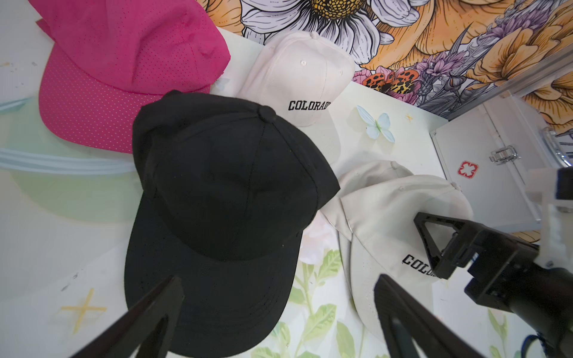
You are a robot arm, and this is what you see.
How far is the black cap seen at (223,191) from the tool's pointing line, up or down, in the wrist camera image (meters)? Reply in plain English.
It's 0.007 m up.

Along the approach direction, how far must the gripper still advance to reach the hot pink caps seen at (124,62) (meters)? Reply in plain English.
0.183 m in the pointing direction.

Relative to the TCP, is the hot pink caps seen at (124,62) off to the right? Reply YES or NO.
NO

